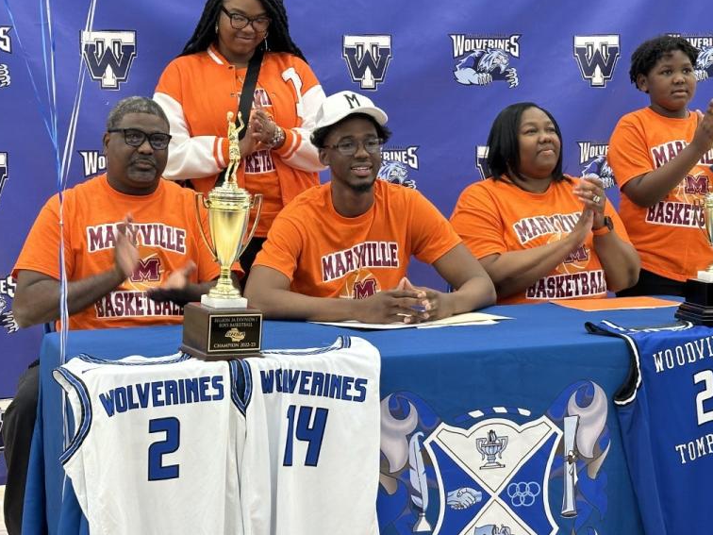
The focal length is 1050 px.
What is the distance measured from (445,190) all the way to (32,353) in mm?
1722

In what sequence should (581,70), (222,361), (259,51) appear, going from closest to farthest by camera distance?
(222,361) → (259,51) → (581,70)

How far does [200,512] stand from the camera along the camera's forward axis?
6.86 ft

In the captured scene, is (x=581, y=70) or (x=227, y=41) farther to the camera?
(x=581, y=70)

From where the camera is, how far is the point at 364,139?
10.1 feet

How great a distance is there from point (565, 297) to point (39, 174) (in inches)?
75.5

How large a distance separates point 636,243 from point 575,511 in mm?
1642

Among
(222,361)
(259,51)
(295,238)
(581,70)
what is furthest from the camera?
(581,70)

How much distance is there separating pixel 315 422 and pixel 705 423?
0.99 meters

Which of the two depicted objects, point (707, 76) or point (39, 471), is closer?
point (39, 471)

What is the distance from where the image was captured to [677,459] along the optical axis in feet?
8.23

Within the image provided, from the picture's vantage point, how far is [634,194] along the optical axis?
381cm

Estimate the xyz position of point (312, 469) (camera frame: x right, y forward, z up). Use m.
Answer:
(-0.09, 2.20, -0.42)

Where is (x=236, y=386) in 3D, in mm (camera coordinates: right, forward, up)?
(-245, 2138, -242)

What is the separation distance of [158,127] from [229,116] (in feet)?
2.20

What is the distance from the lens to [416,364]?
2.34 m

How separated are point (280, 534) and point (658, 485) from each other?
0.94 meters

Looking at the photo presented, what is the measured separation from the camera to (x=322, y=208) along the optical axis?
10.3 ft

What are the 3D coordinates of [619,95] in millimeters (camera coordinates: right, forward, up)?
(1103, 4380, 721)

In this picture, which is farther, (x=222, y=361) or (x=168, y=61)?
(x=168, y=61)

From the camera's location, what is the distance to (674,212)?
3.80m

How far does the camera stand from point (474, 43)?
4215mm

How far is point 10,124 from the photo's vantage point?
372cm
